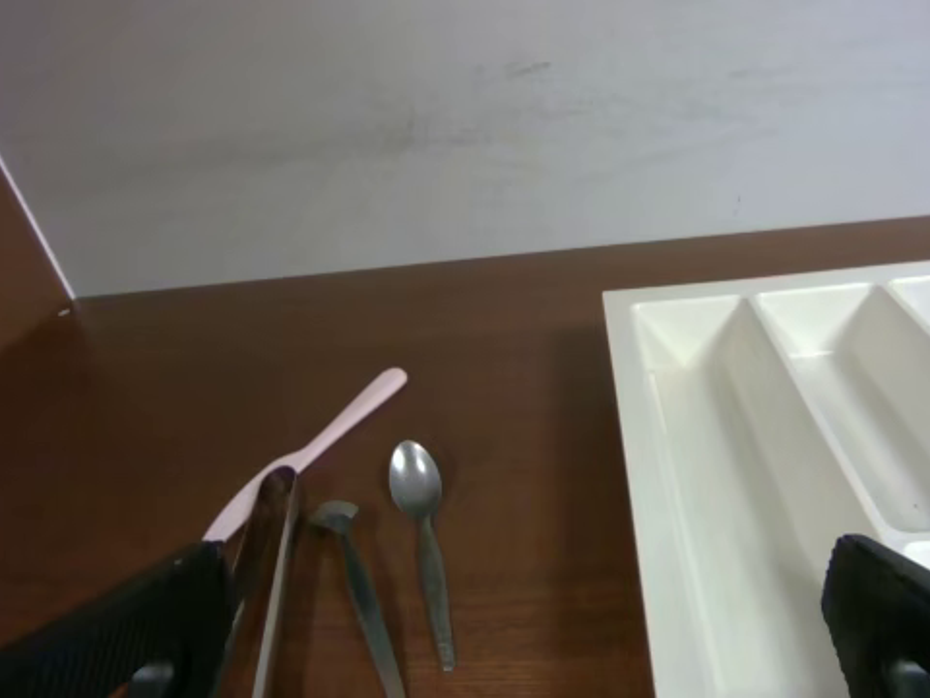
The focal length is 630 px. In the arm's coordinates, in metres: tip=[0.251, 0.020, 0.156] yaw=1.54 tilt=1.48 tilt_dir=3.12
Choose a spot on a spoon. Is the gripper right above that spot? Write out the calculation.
Spoon: at (411, 466)
Going straight down, the gripper lands: below the picture
Error right in the picture ≈ -0.080 m
Error up in the picture ≈ 0.189 m
Picture right, in the arm's axes = (cos(yaw), sin(yaw)) = (cos(1.54), sin(1.54)) = (0.031, 1.000)
Picture up, in the arm's axes = (-sin(yaw), cos(yaw)) = (-1.000, 0.031)
Move = error right × picture right + error up × picture up = -0.080 × (0.031, 1.000) + 0.189 × (-1.000, 0.031) = (-0.191, -0.074) m
New position = tip + move = (0.251, 0.020) + (-0.191, -0.074) = (0.060, -0.054) m
Distance to move = √((-0.191)² + (-0.074)²) = 0.205 m
Lined up (within 0.02 m)? 0.205 ≥ 0.02, so no
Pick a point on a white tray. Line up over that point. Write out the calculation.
White tray: at (903, 404)
Going straight down, the gripper lands: below the picture
Error right in the picture ≈ 0.196 m
Error up in the picture ≈ 0.228 m
Picture right, in the arm's axes = (cos(yaw), sin(yaw)) = (cos(1.54), sin(1.54)) = (0.031, 1.000)
Picture up, in the arm's axes = (-sin(yaw), cos(yaw)) = (-1.000, 0.031)
Move = error right × picture right + error up × picture up = 0.196 × (0.031, 1.000) + 0.228 × (-1.000, 0.031) = (-0.222, 0.203) m
New position = tip + move = (0.251, 0.020) + (-0.222, 0.203) = (0.029, 0.223) m
Distance to move = √((-0.222)² + 0.203²) = 0.301 m
Already lined up (within 0.02 m)? 0.301 ≥ 0.02, so no
